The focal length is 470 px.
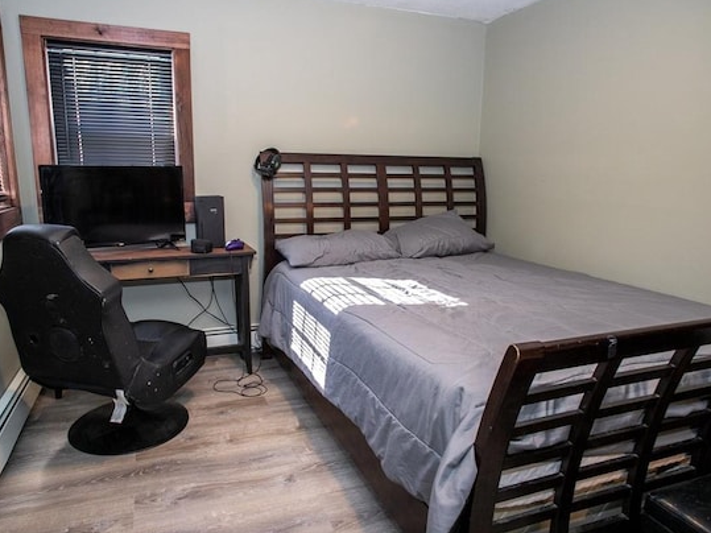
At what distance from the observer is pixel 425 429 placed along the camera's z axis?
4.65ft

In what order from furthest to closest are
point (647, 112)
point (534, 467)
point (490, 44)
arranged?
point (490, 44) > point (647, 112) > point (534, 467)

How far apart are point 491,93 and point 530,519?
3.25 metres

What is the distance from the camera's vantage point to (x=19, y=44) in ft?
8.53

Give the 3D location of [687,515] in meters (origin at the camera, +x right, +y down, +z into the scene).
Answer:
(0.89, 0.67, 1.30)

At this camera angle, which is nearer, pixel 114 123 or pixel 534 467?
pixel 534 467

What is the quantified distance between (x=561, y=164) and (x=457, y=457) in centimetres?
248

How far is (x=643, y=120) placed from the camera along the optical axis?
263 centimetres

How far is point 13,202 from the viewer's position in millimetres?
2597

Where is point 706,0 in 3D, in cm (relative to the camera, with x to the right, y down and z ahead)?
(164, -125, 229)

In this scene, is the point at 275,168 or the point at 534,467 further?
the point at 275,168

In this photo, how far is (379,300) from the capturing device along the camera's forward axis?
2.21 m

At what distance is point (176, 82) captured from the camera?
2.94 metres

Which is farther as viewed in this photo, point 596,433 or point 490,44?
point 490,44

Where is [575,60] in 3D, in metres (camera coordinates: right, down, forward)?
(1.36, -1.28, 2.99)

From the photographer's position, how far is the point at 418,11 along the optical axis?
347cm

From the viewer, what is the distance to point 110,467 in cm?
204

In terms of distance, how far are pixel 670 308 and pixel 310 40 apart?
8.78 feet

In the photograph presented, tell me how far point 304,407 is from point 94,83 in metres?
2.33

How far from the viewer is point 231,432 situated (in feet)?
7.76

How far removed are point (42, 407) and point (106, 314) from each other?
124 cm

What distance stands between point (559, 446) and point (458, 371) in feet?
1.08

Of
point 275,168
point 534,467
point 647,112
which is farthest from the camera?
point 275,168
